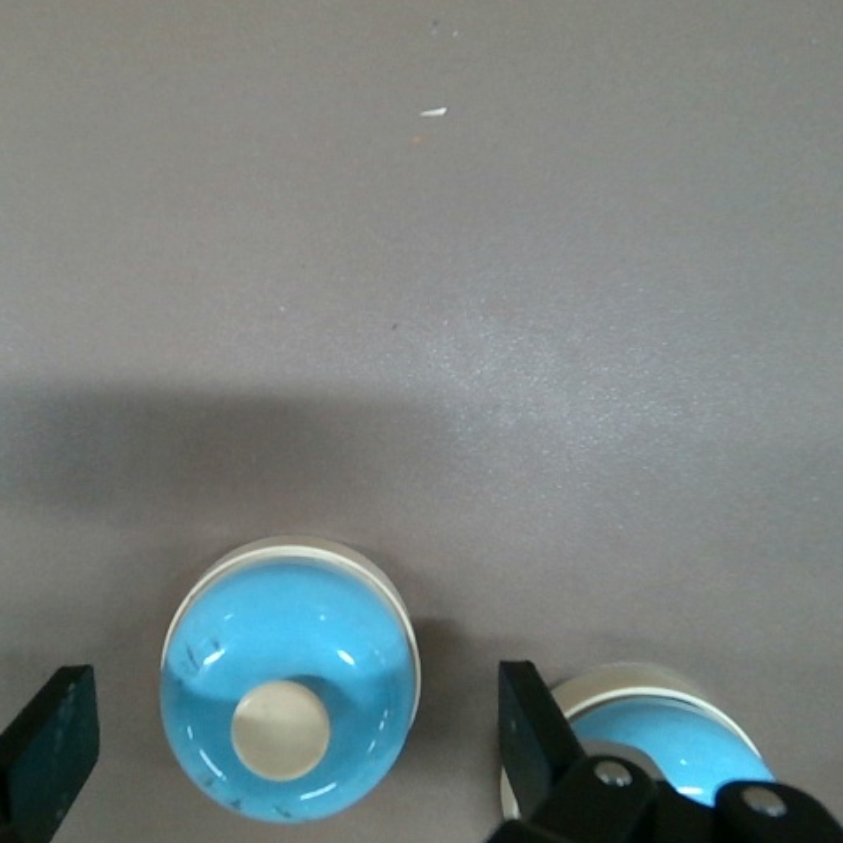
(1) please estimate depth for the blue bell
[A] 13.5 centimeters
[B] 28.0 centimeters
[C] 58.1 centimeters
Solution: A
